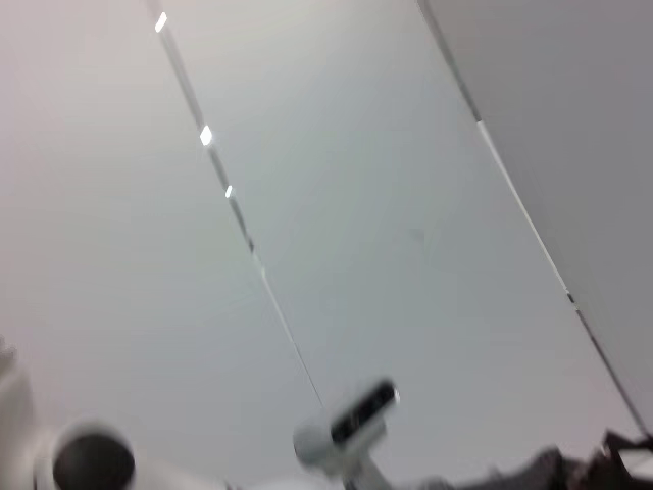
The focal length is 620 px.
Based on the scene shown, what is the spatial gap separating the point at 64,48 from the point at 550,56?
70.0 cm

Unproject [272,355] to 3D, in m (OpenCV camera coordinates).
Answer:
(-0.085, 0.154, 0.869)

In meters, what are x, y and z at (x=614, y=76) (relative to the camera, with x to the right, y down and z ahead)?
(0.334, -0.203, 0.742)

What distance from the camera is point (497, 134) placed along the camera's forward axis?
0.959 m

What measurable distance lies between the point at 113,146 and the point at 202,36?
221 mm

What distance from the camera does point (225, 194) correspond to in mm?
909

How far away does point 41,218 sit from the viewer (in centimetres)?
87.6

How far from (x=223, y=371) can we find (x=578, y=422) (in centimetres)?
50.7

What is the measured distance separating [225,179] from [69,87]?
0.267 metres

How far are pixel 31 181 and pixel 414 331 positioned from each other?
0.588 meters

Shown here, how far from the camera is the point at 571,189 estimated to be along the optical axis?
0.860 m

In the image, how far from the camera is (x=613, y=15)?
72.0 centimetres

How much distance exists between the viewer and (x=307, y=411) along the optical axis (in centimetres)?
85.6

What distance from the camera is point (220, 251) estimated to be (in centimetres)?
89.2

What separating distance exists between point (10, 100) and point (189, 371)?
1.555ft

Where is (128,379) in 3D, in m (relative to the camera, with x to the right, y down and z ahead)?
(-0.278, 0.180, 0.843)

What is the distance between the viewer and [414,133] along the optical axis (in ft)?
3.153

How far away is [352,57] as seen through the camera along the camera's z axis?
97.8 cm
